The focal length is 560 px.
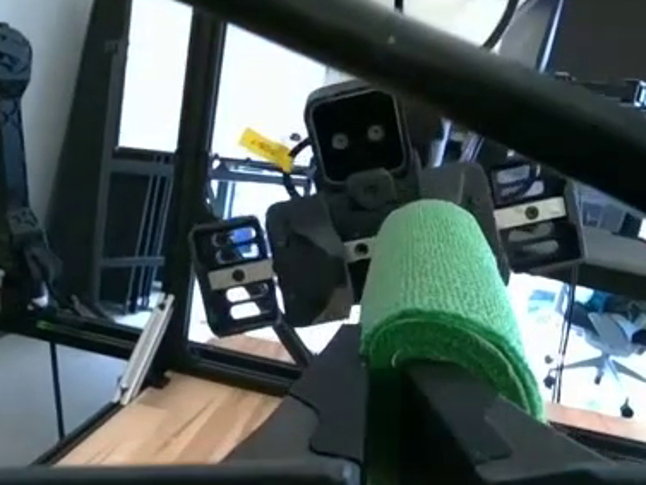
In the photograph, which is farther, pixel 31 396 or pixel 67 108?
pixel 67 108

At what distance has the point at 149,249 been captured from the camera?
2893 millimetres

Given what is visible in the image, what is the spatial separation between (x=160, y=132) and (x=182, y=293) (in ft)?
7.25

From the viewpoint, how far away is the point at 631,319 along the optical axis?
112.05 inches

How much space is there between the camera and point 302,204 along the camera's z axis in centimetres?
24.6

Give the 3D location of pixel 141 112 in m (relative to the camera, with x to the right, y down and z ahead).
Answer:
(-0.870, -0.622, 2.663)

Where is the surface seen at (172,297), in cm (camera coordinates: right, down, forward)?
(-19.9, 7.3, 73.2)

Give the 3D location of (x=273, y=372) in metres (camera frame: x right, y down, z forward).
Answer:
(-0.069, 0.181, 0.764)

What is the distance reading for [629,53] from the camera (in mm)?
3089

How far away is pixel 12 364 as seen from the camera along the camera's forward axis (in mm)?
2218

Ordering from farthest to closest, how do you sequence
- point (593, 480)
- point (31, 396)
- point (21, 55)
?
point (31, 396)
point (21, 55)
point (593, 480)

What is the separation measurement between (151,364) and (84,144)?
2.32 metres

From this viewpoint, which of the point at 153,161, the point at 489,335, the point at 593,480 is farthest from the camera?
the point at 153,161

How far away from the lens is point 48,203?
9.536 feet

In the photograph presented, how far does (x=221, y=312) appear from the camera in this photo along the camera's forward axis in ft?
0.88

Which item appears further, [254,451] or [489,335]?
[489,335]

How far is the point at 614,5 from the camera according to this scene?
308.3 centimetres

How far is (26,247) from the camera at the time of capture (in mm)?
769

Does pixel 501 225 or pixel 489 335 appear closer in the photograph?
pixel 489 335

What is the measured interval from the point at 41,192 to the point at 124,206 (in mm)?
498

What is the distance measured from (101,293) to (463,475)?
9.745 ft

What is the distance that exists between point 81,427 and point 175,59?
2.42 metres

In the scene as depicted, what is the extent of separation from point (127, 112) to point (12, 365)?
1.23m
